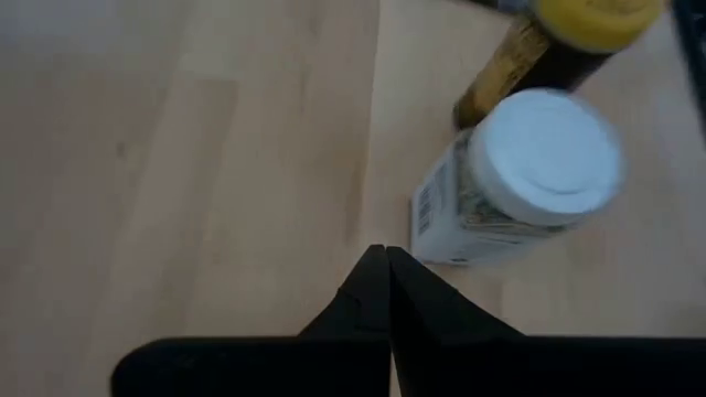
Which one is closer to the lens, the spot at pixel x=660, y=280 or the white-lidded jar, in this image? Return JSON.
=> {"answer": "white-lidded jar"}
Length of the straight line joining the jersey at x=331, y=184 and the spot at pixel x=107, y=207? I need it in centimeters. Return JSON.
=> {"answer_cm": null}
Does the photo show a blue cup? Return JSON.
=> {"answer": false}
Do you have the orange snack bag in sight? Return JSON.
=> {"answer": false}
